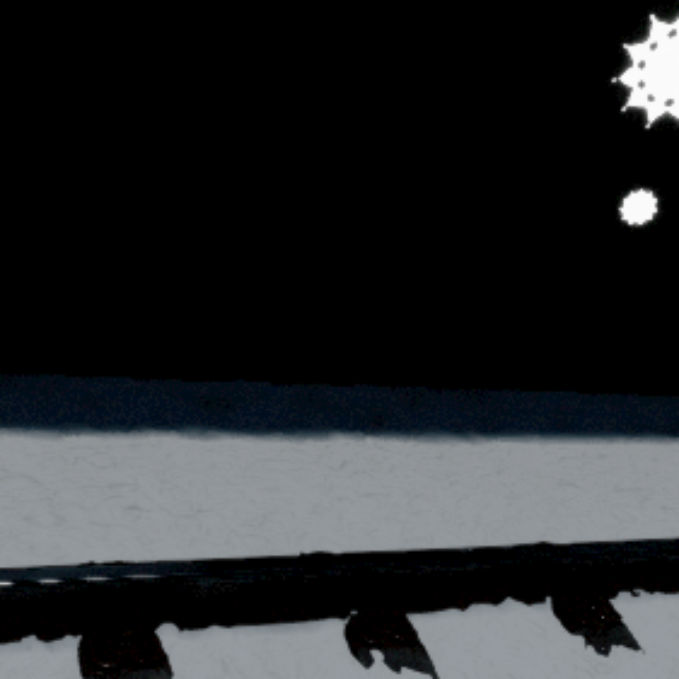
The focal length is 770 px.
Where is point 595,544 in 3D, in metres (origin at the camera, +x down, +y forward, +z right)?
(0.77, 2.91, 0.91)

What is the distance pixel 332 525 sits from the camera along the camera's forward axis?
286 cm

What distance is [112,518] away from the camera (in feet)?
8.37

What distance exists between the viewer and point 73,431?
125 inches

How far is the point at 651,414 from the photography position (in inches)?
201

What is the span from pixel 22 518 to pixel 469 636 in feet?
5.06

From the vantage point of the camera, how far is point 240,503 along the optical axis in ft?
9.36

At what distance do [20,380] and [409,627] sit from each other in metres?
2.13

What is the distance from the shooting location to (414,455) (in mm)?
3746

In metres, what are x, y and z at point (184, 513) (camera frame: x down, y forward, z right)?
(0.63, 2.68, -0.56)

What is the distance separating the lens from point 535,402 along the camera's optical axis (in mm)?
4784

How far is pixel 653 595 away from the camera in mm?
3033

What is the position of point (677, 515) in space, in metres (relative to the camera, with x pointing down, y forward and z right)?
(0.83, 3.70, 1.48)

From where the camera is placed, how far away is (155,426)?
11.1ft

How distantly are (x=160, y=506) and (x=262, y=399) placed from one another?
1268mm
